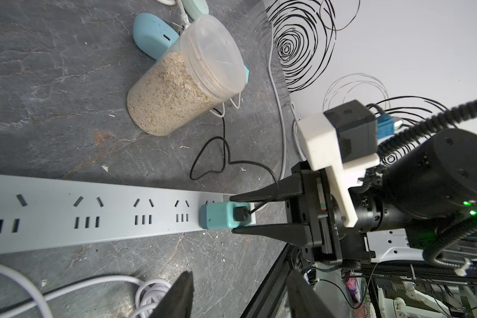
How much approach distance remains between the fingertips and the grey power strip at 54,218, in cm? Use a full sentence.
The forward offset of the grey power strip at 54,218 from the gripper's fingertips along the approach axis is 4.4 centimeters.

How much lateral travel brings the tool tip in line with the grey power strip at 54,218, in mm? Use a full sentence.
To be in line with the grey power strip at 54,218, the fingertips should slide 131 millimeters to the left.

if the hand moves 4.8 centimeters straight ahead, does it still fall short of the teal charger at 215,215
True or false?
True

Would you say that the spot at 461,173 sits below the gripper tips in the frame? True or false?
False.

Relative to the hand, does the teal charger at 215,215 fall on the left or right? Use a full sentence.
Horizontally, the teal charger at 215,215 is offset from the gripper to the left.

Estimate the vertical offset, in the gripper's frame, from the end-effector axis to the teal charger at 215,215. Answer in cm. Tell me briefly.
Shift 6.3 centimeters down.

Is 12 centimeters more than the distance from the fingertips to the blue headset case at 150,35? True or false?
False

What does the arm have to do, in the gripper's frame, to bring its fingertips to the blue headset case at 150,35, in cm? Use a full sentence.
The gripper should go 10.4 centimeters to the left, 11.2 centimeters up and 20.6 centimeters forward.

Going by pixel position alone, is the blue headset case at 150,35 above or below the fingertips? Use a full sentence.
In the image, the blue headset case at 150,35 is above the fingertips.

